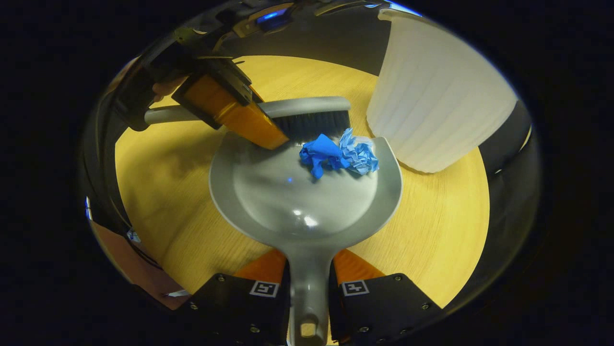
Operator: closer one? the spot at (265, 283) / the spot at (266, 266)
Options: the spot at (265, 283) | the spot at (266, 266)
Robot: the spot at (265, 283)
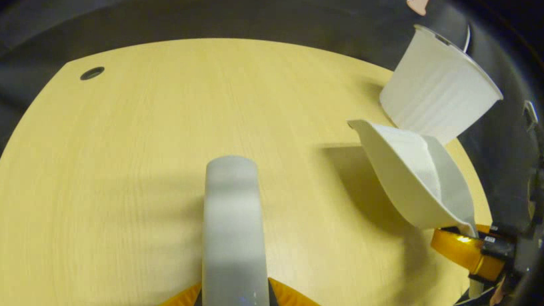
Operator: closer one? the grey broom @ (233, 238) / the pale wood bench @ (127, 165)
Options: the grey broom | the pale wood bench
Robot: the grey broom
